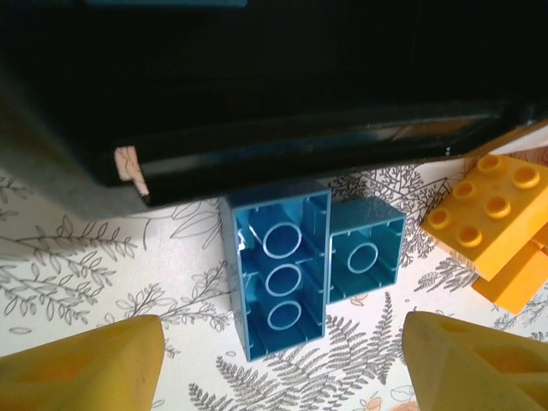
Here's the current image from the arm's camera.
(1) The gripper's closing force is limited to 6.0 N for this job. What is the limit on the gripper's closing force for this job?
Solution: The closing force is limited to 6.0 N.
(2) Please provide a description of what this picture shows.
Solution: The picture shows blue toy bricks with their hollow undersides facing the camera and orange-yellow studded bricks on a white surface printed with leafy plants, with a large dark object above and yellow gripper fingertips at the lower corners.
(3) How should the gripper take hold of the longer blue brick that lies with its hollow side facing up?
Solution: It should close gently on two opposite outer side walls of the brick.
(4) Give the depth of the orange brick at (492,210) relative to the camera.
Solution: Roughly 134 millimeters.
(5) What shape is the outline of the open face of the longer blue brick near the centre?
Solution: The open face has a rectangular outline.
